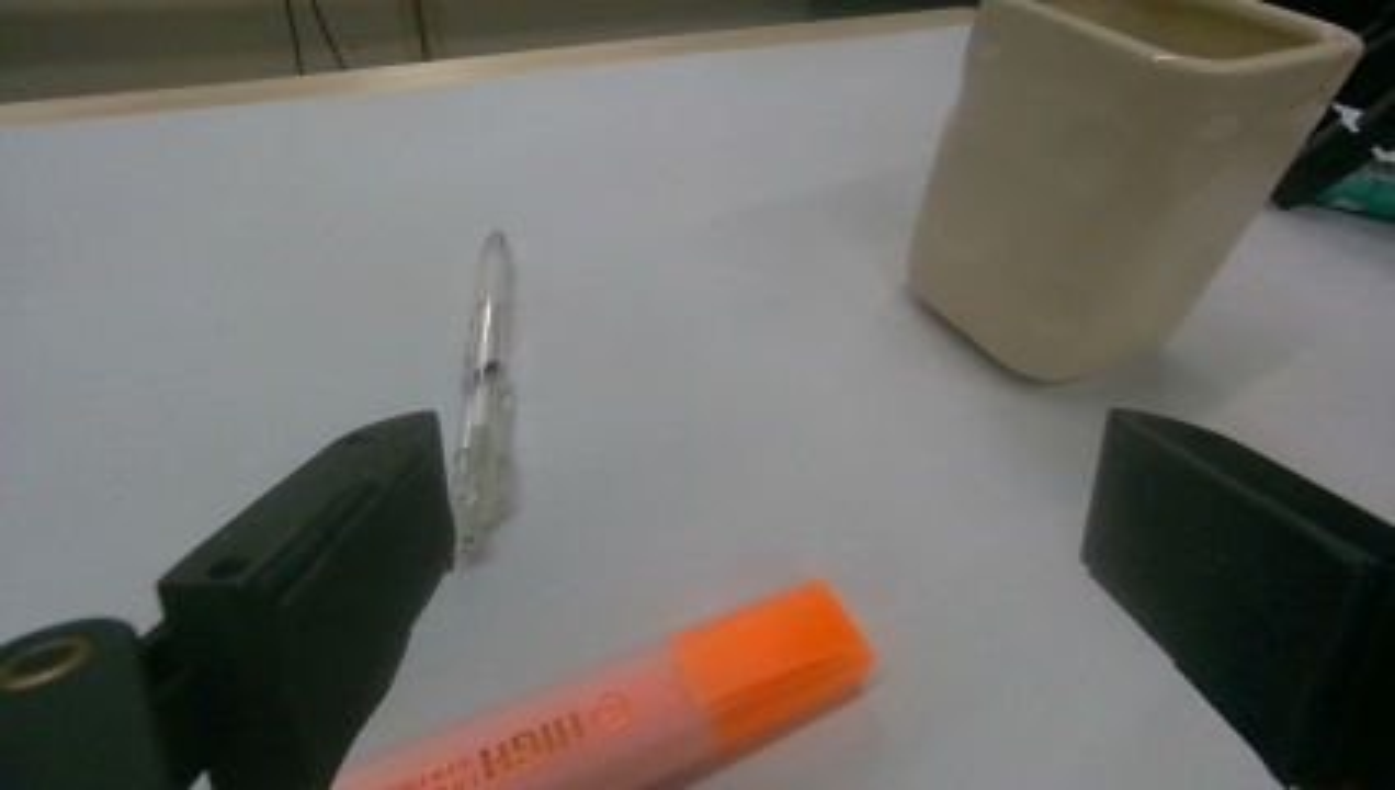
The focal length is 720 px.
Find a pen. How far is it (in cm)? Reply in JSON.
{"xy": [481, 455], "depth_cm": 19.3}
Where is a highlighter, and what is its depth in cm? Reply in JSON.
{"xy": [666, 712], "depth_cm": 14.2}
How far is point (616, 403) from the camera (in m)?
0.23
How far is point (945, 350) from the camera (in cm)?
25.6
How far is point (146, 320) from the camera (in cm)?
23.8
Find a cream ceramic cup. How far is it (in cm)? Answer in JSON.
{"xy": [1140, 106], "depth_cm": 17.7}
